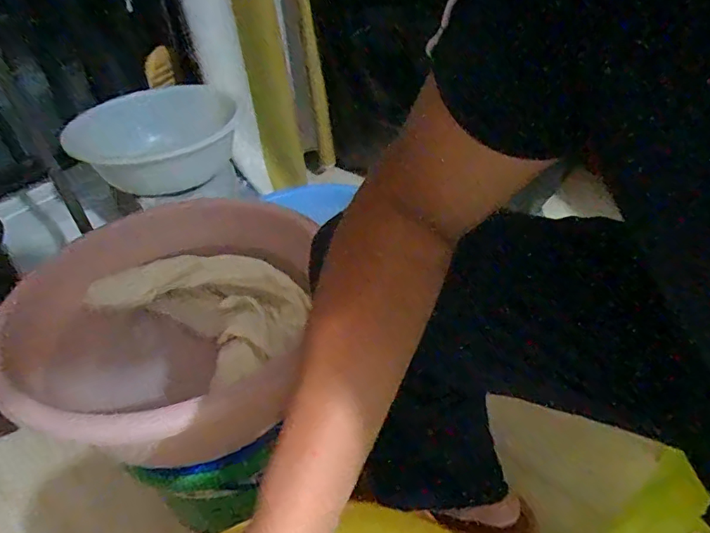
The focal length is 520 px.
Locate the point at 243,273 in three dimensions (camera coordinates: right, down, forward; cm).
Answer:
(-13.7, 0.9, 63.4)

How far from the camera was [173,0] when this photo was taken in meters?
0.993

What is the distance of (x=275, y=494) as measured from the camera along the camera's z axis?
0.250m

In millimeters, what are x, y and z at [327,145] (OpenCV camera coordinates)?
(-76, -331, 1415)

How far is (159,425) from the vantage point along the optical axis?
42.6cm

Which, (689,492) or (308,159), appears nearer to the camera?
(689,492)

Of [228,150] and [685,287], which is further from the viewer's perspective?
[228,150]

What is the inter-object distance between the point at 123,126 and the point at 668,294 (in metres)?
1.026

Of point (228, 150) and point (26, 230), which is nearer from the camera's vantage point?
point (228, 150)

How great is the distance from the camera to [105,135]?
105.5 centimetres

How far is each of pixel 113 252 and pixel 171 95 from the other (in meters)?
0.598

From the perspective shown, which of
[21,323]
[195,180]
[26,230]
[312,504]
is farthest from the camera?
[26,230]

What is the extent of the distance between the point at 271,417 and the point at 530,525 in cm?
34.9

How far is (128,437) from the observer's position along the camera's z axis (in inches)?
16.55

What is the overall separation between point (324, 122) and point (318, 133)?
4.1 cm

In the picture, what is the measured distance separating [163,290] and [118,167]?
34.9 centimetres

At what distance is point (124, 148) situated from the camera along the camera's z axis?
1.089 metres

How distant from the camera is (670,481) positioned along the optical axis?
48.8cm

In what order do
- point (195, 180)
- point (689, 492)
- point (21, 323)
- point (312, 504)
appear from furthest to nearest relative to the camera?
point (195, 180)
point (21, 323)
point (689, 492)
point (312, 504)

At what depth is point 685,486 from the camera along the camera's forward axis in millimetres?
474

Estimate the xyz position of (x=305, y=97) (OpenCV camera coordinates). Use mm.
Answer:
(-119, -408, 1243)

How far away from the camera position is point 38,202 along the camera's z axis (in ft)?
4.043

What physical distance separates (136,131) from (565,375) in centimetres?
98.0
